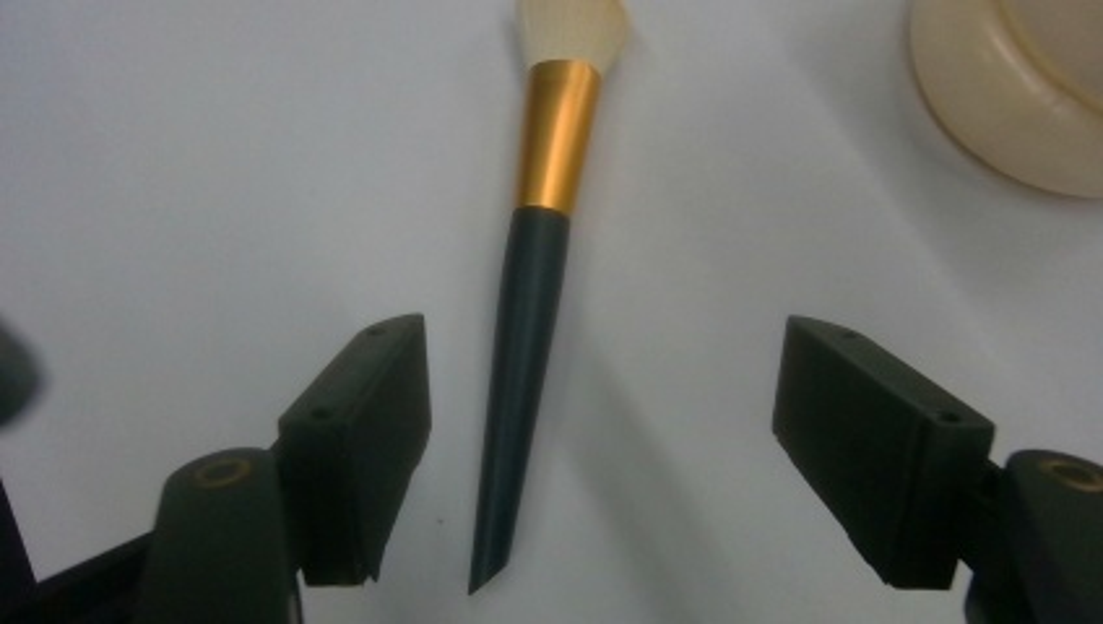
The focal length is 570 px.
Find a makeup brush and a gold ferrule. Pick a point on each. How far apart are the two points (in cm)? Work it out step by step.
Makeup brush: pixel (573, 29), depth ≈ 16.0 cm
Gold ferrule: pixel (565, 81), depth ≈ 16.1 cm
Gap in the image plane ≈ 1.5 cm
Depth gap = 16.1 - 16.0 = 0.1 cm
Straight-line distance = √(gap in the image plane² + depth gap²) = √(1.5² + 0.1²) = 1.5 cm
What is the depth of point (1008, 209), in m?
0.180
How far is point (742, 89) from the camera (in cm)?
18.5
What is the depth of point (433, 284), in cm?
16.6
